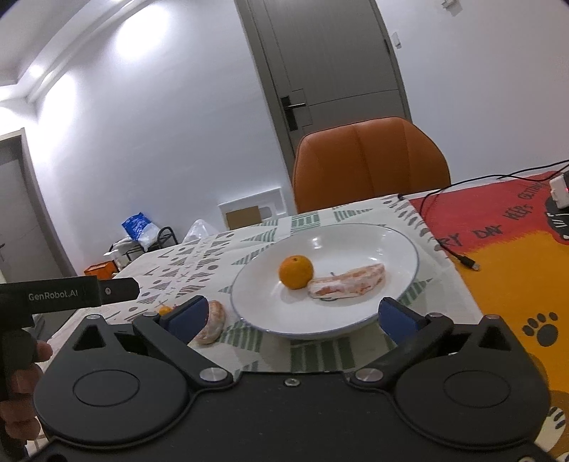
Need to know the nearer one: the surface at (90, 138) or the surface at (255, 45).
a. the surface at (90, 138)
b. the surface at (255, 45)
b
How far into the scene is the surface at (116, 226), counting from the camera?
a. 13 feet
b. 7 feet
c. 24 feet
b
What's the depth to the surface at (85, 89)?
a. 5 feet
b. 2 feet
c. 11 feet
a
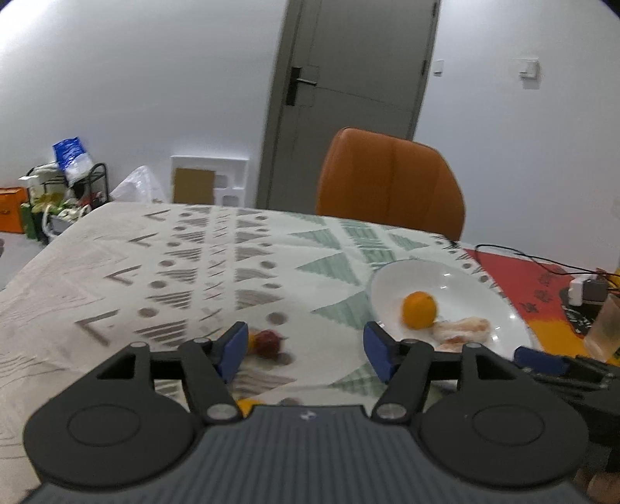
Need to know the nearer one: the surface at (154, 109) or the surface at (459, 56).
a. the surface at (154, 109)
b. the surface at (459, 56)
b
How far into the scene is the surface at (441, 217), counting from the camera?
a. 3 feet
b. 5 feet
a
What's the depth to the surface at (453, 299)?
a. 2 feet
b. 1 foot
b
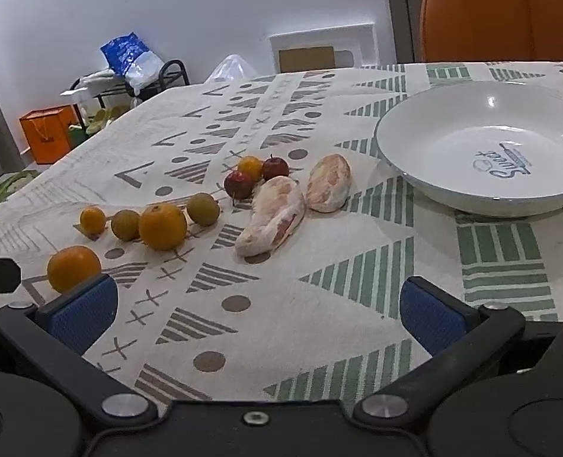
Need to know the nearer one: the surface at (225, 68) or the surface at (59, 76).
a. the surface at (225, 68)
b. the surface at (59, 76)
a
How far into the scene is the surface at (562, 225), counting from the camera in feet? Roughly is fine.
1 foot
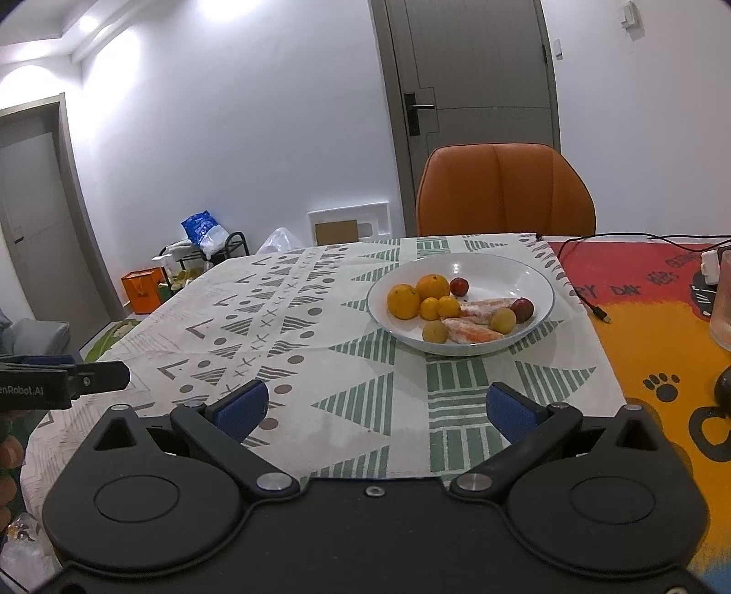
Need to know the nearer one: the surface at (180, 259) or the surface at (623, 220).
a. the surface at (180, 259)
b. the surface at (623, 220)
b
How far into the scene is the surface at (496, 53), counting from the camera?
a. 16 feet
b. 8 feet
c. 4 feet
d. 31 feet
c
